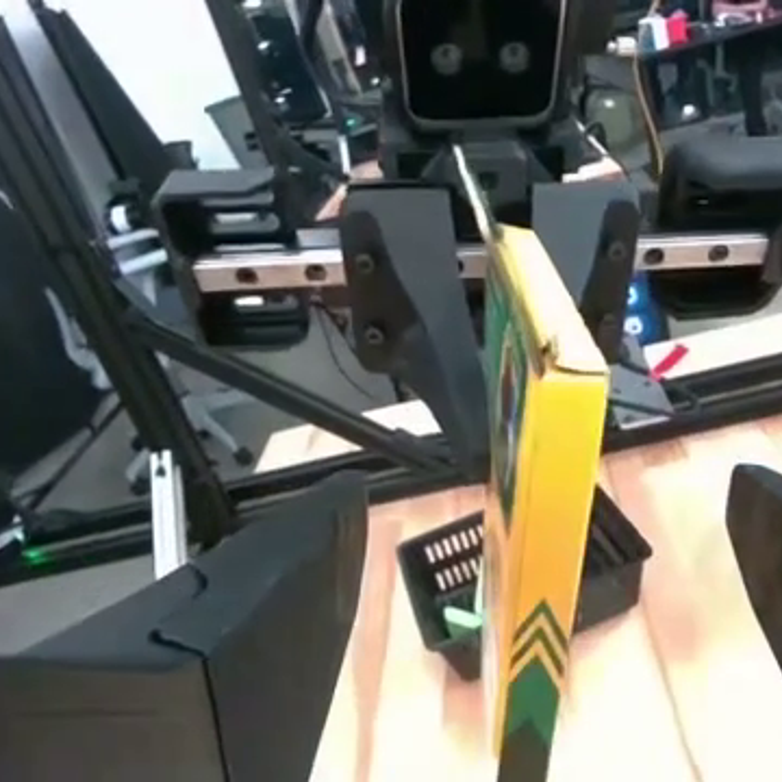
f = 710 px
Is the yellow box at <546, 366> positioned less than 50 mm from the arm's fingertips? yes
